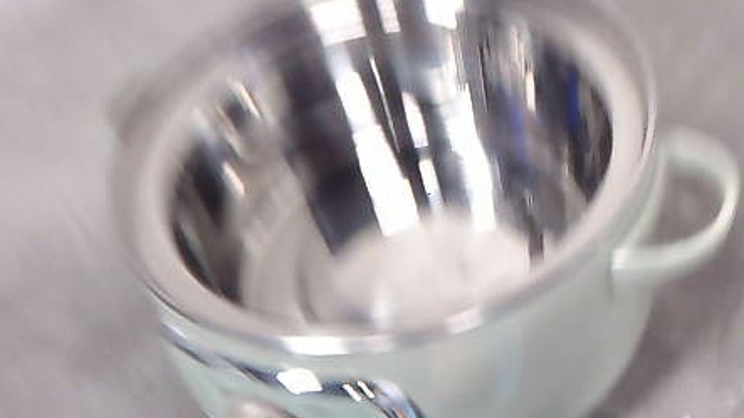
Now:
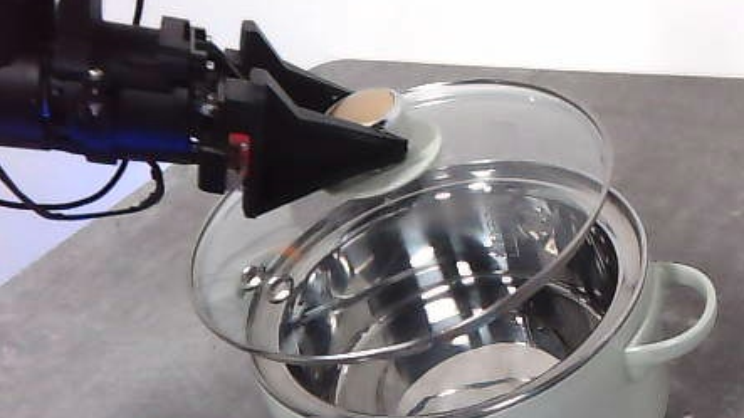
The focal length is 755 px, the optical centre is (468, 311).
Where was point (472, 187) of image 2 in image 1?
[431, 9]
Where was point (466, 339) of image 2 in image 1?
[411, 210]
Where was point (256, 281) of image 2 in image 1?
[133, 117]
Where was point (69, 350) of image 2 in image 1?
out of view
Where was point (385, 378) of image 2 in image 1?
[303, 251]
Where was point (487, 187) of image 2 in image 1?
[451, 10]
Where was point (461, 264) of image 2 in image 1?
[409, 109]
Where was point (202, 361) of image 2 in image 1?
[92, 201]
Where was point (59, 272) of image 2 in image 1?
out of view
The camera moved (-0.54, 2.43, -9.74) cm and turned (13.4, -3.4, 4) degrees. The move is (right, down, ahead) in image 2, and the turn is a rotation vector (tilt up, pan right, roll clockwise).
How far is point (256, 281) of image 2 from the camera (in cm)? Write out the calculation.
In image 1: (133, 117)
Lens distortion: small
With the camera's turn undone = (133, 117) rotated by (-13.4, 3.4, -4) degrees = (188, 321)
Parallax in x = 188 − 256 = -68 px
Pixels from centre = 188 − 468 = -280 px
Depth = (focal length × move right − pixels from centre × move ahead) / parallax = (755 × (-0.54) − (-280) × (-9.74)) / (-68) = (-407.7 − 2727.2) / (-68) = -3134.9 / (-68) = 46.1 cm
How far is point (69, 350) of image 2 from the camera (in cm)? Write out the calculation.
In image 1: out of view, so can't triangulate
Estimated depth ≈ 70.2 cm
